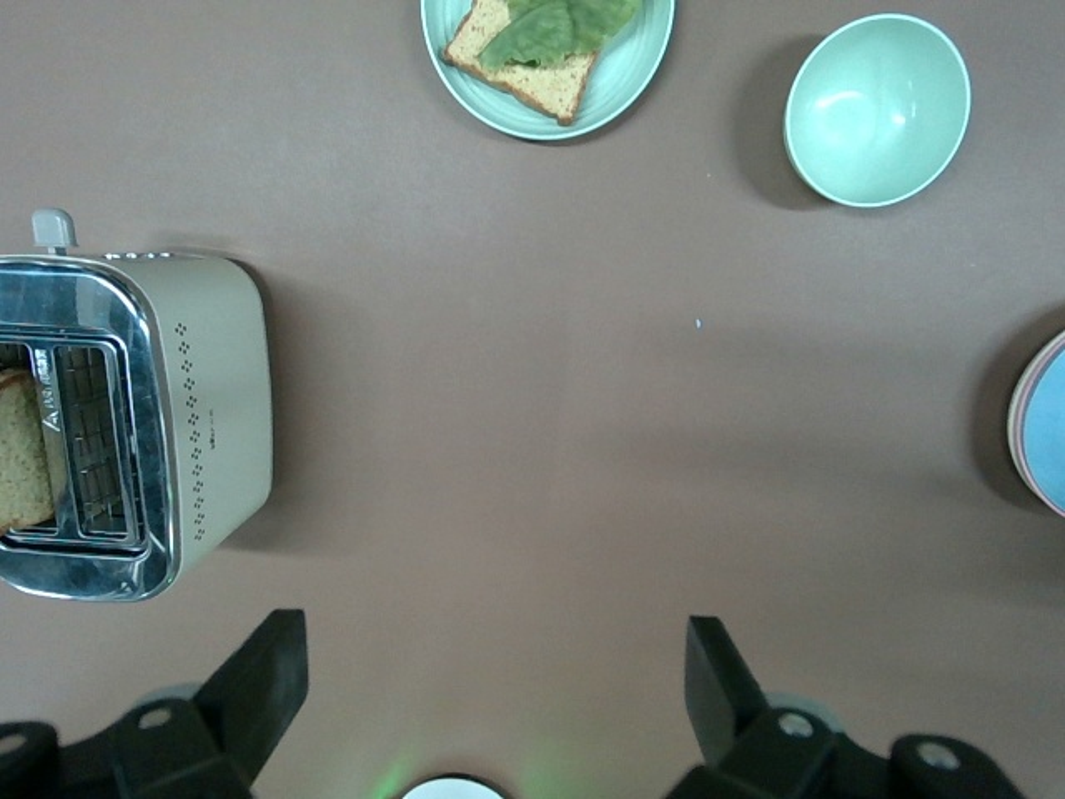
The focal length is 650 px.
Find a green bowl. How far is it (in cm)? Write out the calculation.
Pixel: (877, 100)
Edge pixels: (816, 49), (940, 173)
Apparent span = √((940 − 816)² + (173 − 49)²) = 175 px
True span ≈ 13.4 cm
Distance = focal length × true span ÷ apparent span = 650 × 13.4 ÷ 175 = 49.8 cm
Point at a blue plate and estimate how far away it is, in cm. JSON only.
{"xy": [629, 59], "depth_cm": 51.9}
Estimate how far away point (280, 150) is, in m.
0.560
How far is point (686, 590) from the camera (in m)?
0.640
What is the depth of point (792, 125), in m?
0.497
